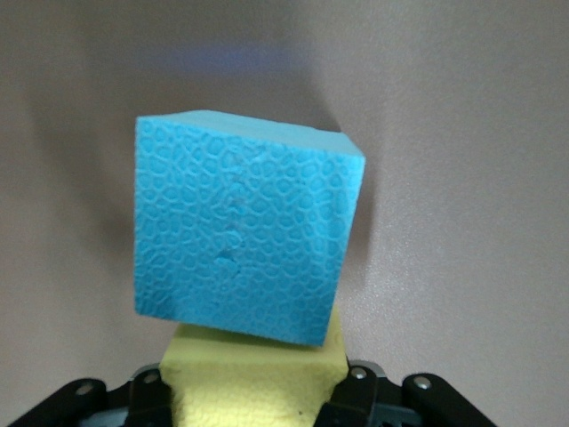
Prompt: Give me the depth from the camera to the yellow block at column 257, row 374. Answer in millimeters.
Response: 106 mm.

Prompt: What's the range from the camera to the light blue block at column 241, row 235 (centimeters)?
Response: 9.4 cm from the camera.

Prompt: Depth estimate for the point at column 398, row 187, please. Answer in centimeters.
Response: Close to 15.1 cm.

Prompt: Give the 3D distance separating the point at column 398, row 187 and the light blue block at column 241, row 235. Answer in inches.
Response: That's roughly 3.4 in.

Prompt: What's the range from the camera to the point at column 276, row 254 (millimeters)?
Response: About 95 mm.

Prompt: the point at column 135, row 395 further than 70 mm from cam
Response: yes

